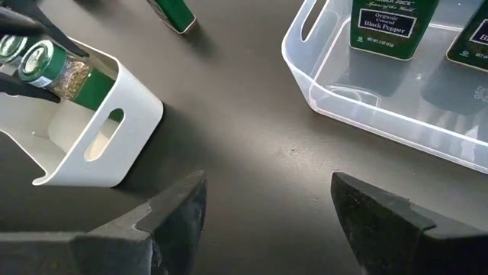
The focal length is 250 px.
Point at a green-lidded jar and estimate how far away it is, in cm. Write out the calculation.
Pixel: (53, 71)
Edges: (55, 92), (76, 58)
Apparent span = sqrt((76 - 55)^2 + (92 - 58)^2) = 40 px
Physical span: about 4.0 cm
Depth = focal length * physical span / apparent span = 250 * 4.0 / 40 = 25.0 cm
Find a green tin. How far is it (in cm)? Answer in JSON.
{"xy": [390, 22], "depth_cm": 19.9}
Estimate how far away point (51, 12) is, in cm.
48.2
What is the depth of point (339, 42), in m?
0.25
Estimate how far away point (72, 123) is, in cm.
34.6
